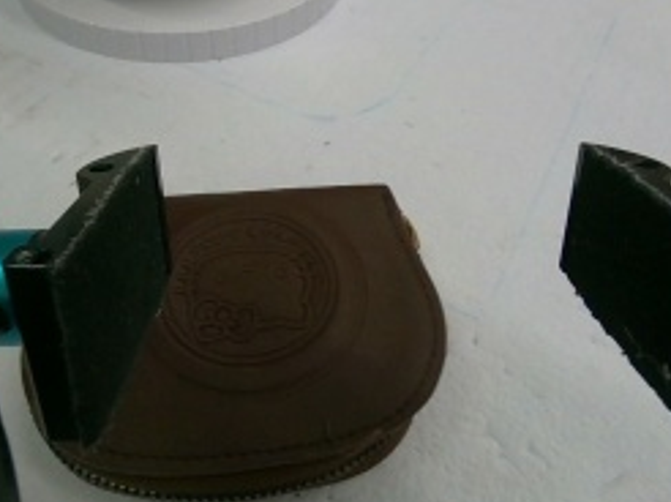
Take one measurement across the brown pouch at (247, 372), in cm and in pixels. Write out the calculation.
Real size ≈ 8.2 cm
Endpoints: (238, 195), (254, 495)
Size in the image = √((254 - 238)² + (495 - 195)²) = 300 px
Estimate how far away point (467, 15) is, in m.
0.297
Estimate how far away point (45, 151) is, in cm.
22.4
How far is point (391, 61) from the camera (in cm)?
26.9
